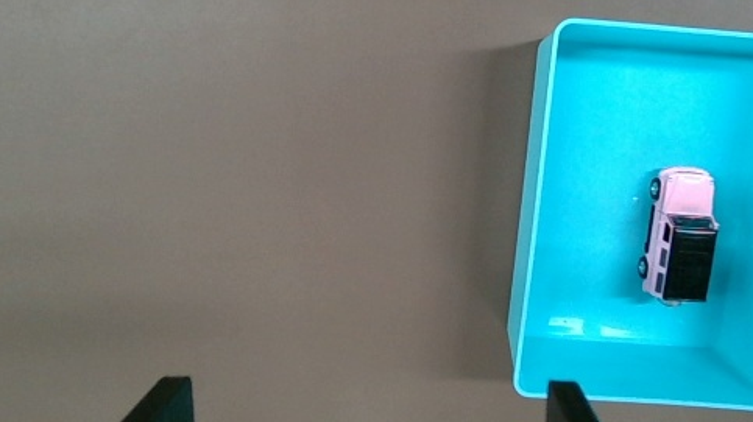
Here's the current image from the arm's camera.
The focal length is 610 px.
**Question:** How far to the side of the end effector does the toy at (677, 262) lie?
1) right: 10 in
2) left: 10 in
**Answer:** 1

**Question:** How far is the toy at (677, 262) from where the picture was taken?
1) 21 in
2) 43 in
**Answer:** 1

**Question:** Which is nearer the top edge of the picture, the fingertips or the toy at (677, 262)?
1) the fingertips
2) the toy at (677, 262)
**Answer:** 2

